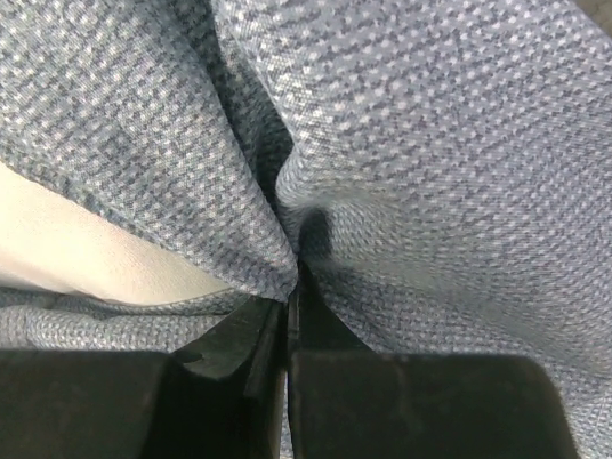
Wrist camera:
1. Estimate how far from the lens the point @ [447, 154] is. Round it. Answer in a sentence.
It's about 3 inches away.
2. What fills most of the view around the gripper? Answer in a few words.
Folds of grey textured fabric
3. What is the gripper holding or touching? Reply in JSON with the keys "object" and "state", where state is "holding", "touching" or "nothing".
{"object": "grey woven fabric", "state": "holding"}
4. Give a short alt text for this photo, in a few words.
Gripper pinching grey woven fabric
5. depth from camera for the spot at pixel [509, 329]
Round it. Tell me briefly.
Looks like 5 inches.
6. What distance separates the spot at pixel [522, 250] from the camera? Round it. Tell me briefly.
Estimated at 4 inches.
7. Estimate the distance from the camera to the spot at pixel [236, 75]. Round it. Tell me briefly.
Somewhere near 4 inches.
